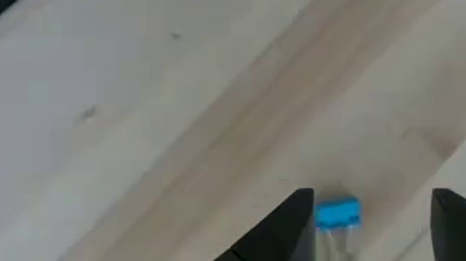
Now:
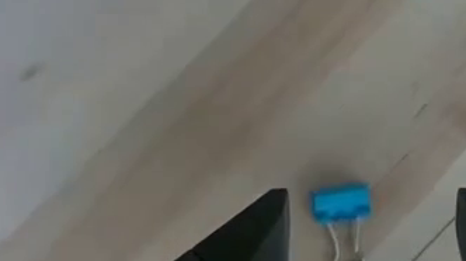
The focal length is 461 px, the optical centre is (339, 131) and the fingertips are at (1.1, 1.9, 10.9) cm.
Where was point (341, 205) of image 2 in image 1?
[336, 216]
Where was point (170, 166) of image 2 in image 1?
[199, 185]
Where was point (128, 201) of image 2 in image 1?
[166, 214]
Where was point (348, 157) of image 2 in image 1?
[344, 175]
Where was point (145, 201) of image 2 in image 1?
[179, 214]
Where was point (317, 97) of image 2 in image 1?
[317, 127]
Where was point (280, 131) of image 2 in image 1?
[286, 155]
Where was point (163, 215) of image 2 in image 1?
[194, 225]
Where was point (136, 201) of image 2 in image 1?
[173, 214]
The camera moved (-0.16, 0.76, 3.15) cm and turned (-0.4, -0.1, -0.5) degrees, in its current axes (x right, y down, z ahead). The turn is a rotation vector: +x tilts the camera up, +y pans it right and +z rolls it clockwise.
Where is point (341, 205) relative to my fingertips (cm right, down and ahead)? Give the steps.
In image 1: (336, 216)
Lens distortion: small
Corrected for the turn = (336, 216) rotated by (0.4, 0.1, 0.5) degrees = (336, 213)
Shift in y = 213 − 205 = 8 px, too small to triangulate
Depth ≈ 12.9 cm
Right of the camera = (x − centre x) × depth ÷ focal length = (341 − 339) × 12.9 ÷ 461 = 0.1 cm
Down from the camera = (y − centre y) × depth ÷ focal length = (205 − 131) × 12.9 ÷ 461 = 2.1 cm
From the fingertips = (right, down, depth) − fingertips = (0.1, 2.1, 12.9) − (1.1, 1.9, 10.9) = (-1.0, 0.2, 2.0) cm
Between the fingers? no
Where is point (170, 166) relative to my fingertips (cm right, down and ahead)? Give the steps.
In image 1: (199, 185)
Lens distortion: small
Corrected for the turn = (199, 185) rotated by (0.4, 0.1, 0.5) degrees = (200, 180)
Shift in x = 200 − 170 = 30 px
Pixels from centre = 200 − 339 = -139 px
Depth = (focal length × move right − pixels from centre × move ahead) ÷ shift = (461 × (-0.16) − (-139) × 3.15) ÷ 30 = (-73.76 − (-437.85)) ÷ 30 = 364.09 ÷ 30 = 12.1 cm
Right of the camera = (x − centre x) × depth ÷ focal length = (170 − 339) × 12.1 ÷ 461 = -4.4 cm
Down from the camera = (y − centre y) × depth ÷ focal length = (166 − 131) × 12.1 ÷ 461 = 0.9 cm
From the fingertips = (right, down, depth) − fingertips = (-4.4, 0.9, 12.1) − (1.1, 1.9, 10.9) = (-5.5, -1.0, 1.2) cm
Between the fingers? no
